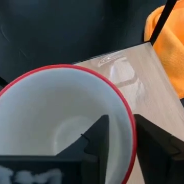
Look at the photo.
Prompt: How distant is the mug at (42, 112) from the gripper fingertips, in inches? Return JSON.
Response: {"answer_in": 2.1}

